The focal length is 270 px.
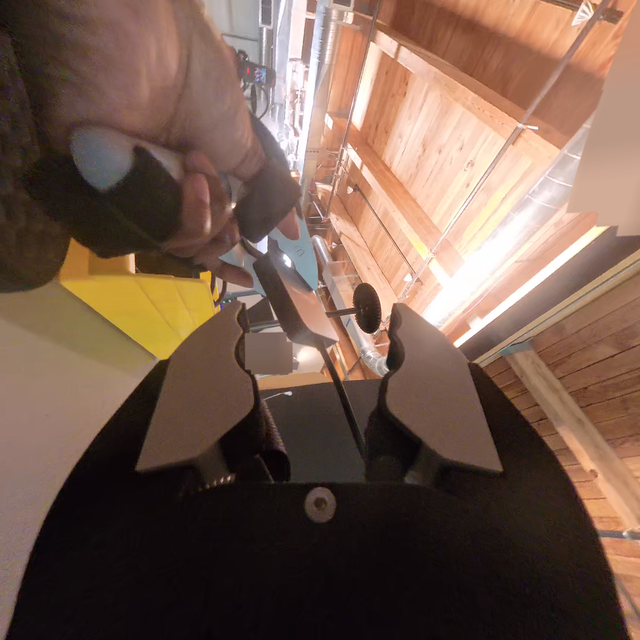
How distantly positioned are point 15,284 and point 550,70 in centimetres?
331.6

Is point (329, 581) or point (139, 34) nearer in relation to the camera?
point (329, 581)

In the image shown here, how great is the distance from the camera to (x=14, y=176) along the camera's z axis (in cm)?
14.1

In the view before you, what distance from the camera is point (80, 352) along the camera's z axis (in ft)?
0.702

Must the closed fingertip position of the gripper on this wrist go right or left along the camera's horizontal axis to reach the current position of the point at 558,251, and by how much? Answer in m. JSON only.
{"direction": "right", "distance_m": 1.944}

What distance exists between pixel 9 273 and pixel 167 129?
0.378ft

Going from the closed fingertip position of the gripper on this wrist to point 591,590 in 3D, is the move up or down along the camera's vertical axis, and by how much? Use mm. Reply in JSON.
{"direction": "down", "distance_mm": 52}

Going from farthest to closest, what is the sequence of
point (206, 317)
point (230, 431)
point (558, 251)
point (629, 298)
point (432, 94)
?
point (432, 94) > point (558, 251) > point (629, 298) > point (206, 317) > point (230, 431)

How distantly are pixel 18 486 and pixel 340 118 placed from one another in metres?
5.995

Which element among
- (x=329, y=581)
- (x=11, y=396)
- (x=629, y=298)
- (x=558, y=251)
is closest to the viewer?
(x=329, y=581)

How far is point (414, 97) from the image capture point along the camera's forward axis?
3344 millimetres

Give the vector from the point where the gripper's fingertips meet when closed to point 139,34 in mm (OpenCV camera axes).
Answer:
(-50, -72, -69)

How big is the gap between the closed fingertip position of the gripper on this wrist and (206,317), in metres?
0.190

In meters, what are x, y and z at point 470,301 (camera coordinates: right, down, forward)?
(1.253, -0.154, 2.231)

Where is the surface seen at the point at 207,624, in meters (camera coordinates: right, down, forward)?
(-0.016, 0.042, 0.037)

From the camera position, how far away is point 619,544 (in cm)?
210.8

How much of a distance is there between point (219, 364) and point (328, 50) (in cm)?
518.1

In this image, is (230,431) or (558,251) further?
(558,251)

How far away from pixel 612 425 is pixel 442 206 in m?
2.564

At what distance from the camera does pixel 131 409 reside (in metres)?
0.072

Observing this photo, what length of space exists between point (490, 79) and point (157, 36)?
3596 millimetres

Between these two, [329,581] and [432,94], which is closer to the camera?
[329,581]

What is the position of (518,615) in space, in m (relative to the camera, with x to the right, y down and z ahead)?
(0.028, 0.042, 0.038)

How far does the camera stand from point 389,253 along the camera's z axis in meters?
4.299

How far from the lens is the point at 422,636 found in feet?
0.121

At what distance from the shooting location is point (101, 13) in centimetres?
6.9

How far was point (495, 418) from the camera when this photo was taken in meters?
0.071
